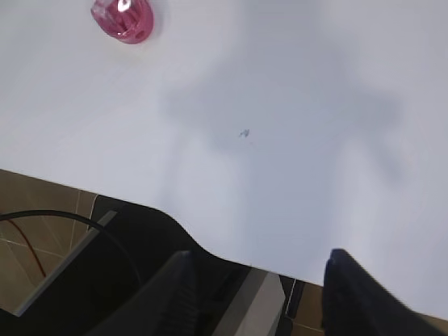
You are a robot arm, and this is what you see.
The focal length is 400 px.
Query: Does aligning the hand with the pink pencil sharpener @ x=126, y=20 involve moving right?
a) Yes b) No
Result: b)
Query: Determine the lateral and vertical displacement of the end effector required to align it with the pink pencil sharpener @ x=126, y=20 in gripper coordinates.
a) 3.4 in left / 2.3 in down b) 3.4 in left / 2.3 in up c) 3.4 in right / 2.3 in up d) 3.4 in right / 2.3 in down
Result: b)
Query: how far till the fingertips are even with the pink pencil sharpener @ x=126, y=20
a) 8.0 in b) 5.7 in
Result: a)
